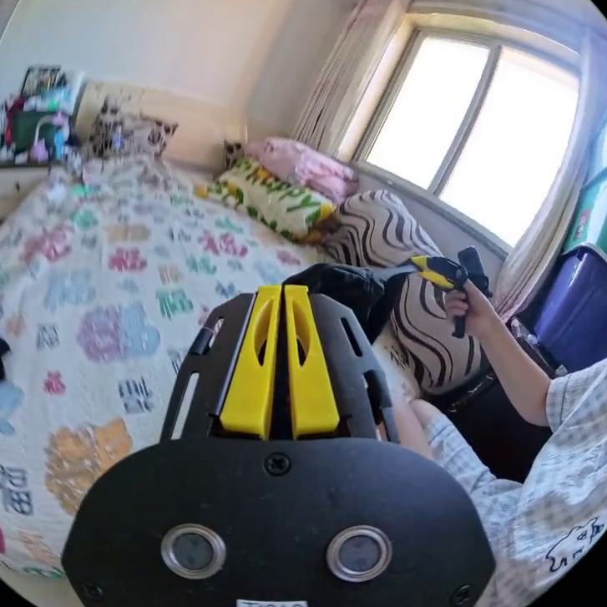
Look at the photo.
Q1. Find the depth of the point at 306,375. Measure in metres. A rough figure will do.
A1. Roughly 0.08 metres from the viewpoint.

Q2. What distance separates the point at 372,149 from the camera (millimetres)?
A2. 1643 millimetres.

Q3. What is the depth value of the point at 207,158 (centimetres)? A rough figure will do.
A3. The camera is 176 centimetres from the point at 207,158.

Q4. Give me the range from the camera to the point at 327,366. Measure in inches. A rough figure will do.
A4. 3 inches from the camera.

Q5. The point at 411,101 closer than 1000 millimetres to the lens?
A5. No.

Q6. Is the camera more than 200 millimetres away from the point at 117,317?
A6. Yes.

